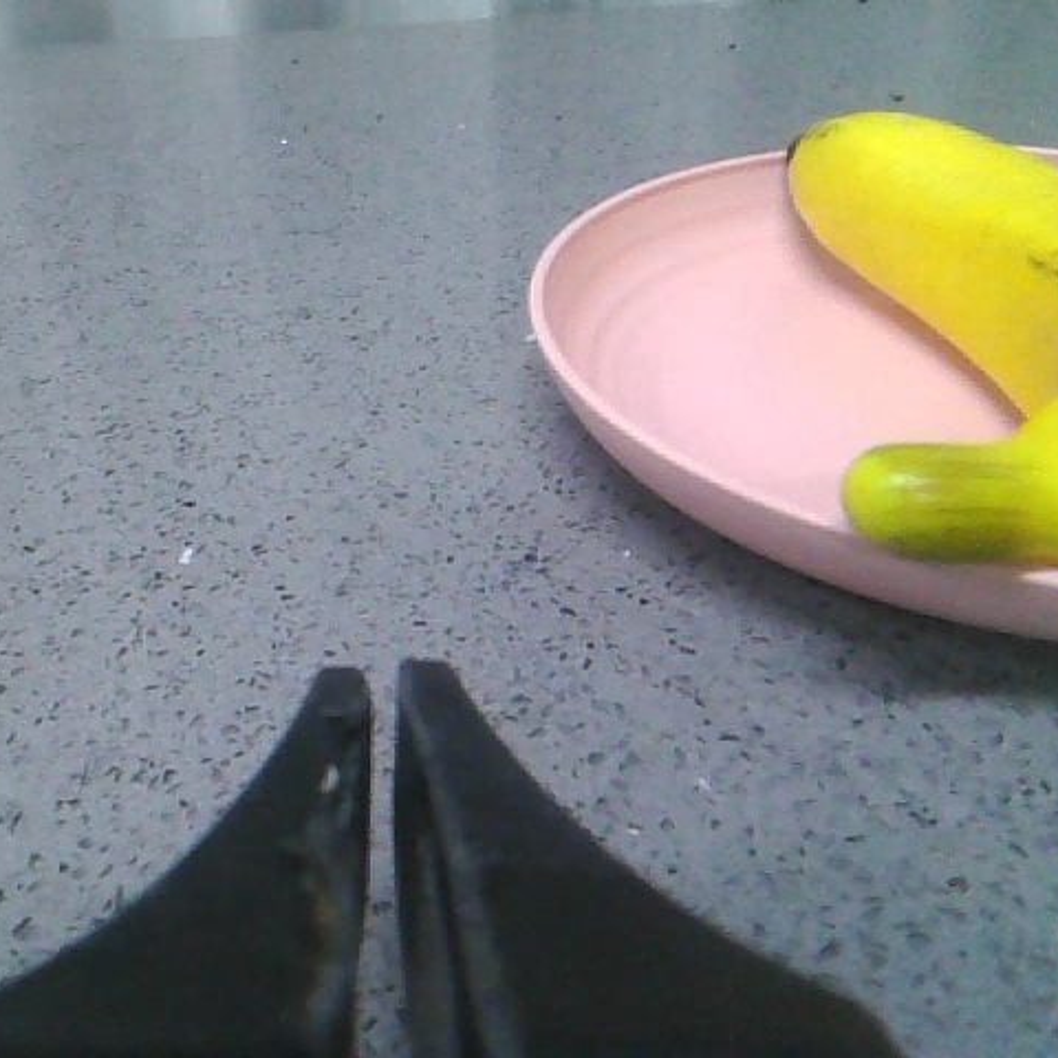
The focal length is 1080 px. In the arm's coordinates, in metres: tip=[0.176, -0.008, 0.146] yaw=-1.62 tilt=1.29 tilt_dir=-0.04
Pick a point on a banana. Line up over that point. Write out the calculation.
Banana: at (970, 267)
Going straight down, the gripper lands at: (374, 1000)
Offset right in the image ~ 0.126 m
Offset up in the image ~ 0.141 m
Image right, in the arm's axes = (cos(yaw), sin(yaw)) = (cos(-1.62), sin(-1.62)) = (-0.049, -0.999)
Image up, in the arm's axes = (-sin(yaw), cos(yaw)) = (0.999, -0.049)
Move = offset right * image right + offset up * image up = 0.126 * (-0.049, -0.999) + 0.141 * (0.999, -0.049) = (0.135, -0.133) m
New position = tip + move = (0.176, -0.008) + (0.135, -0.133) = (0.311, -0.141) m
Distance to move = sqrt(0.135**2 + (-0.133)**2) = 0.190 m
Lined up before the move (within 0.02 m)? 0.190 >= 0.02, so no
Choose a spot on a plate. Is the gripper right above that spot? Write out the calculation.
Plate: at (706, 366)
Going straight down, the gripper lands at: (374, 1000)
Offset right in the image ~ 0.080 m
Offset up in the image ~ 0.157 m
Image right, in the arm's axes = (cos(yaw), sin(yaw)) = (cos(-1.62), sin(-1.62)) = (-0.049, -0.999)
Image up, in the arm's axes = (-sin(yaw), cos(yaw)) = (0.999, -0.049)
Move = offset right * image right + offset up * image up = 0.080 * (-0.049, -0.999) + 0.157 * (0.999, -0.049) = (0.153, -0.088) m
New position = tip + move = (0.176, -0.008) + (0.153, -0.088) = (0.329, -0.096) m
Distance to move = sqrt(0.153**2 + (-0.088)**2) = 0.177 m
Lined up (within 0.02 m)? 0.177 >= 0.02, so no
